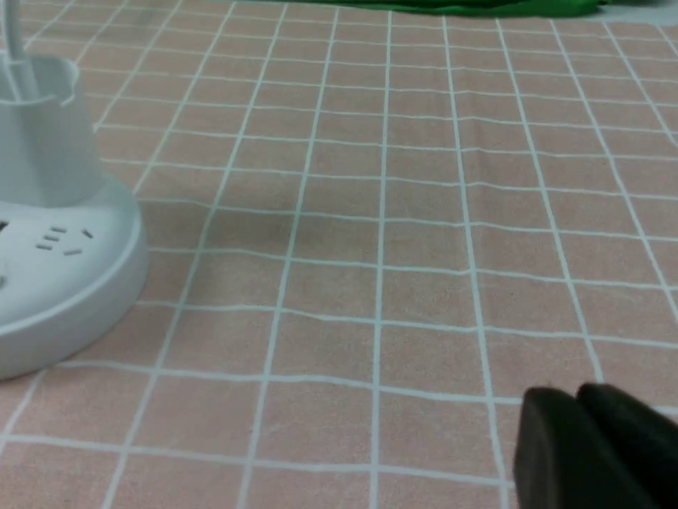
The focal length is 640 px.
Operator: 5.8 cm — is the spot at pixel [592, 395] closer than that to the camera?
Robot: No.
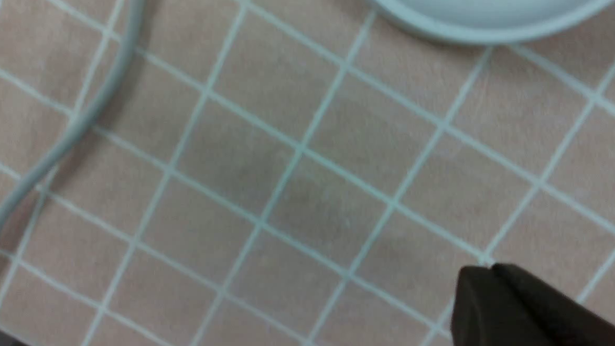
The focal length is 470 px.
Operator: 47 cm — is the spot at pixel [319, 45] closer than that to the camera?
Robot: Yes.
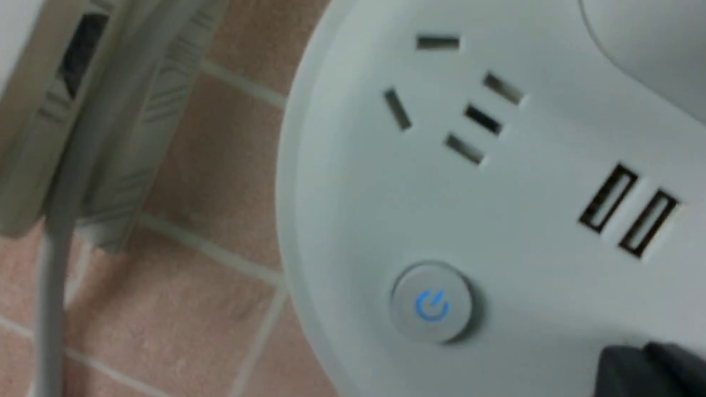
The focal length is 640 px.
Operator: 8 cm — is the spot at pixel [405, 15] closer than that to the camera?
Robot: No.
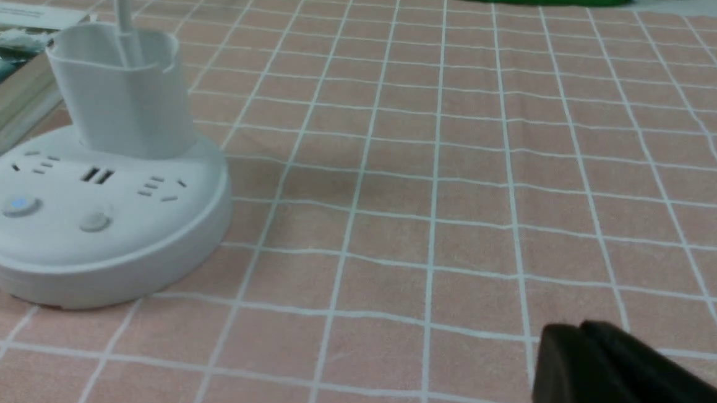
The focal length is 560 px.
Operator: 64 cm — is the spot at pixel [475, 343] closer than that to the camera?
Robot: Yes.
